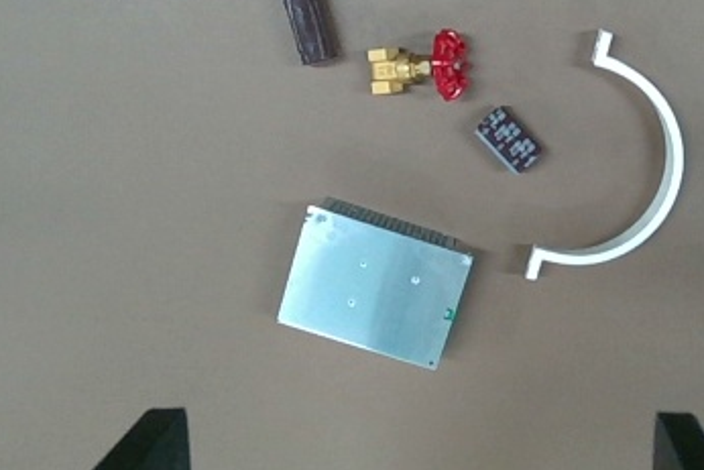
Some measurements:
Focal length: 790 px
Would lining up on the silver box near (x=375, y=281) mean heading right?
No
What's the spacing between the jaw tips and the red valve near (x=448, y=47) (cm)? Roughly is fine.
~43 centimetres
In the approach direction, what's the distance between the fingertips and the silver box near (x=375, y=281) (cm)? Roughly is fine.
~43 centimetres
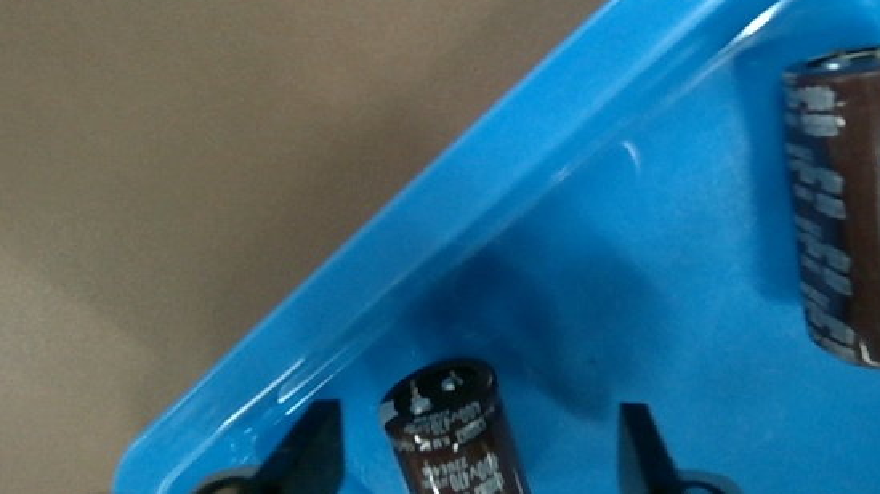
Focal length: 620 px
Would lining up on the dark cylindrical capacitor near (x=874, y=146) mean heading right?
Yes
